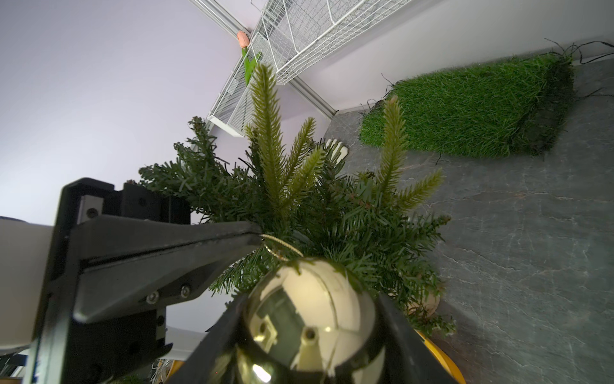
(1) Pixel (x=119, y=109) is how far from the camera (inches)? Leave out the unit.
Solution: 24.6
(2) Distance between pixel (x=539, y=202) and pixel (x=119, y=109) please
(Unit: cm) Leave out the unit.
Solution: 94.9
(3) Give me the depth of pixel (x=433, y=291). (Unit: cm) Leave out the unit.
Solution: 13.9
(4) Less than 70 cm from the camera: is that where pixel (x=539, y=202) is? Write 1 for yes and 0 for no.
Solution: 1
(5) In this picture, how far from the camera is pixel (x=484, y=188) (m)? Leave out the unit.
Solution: 0.339
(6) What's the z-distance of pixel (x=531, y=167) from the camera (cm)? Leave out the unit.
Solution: 30.4
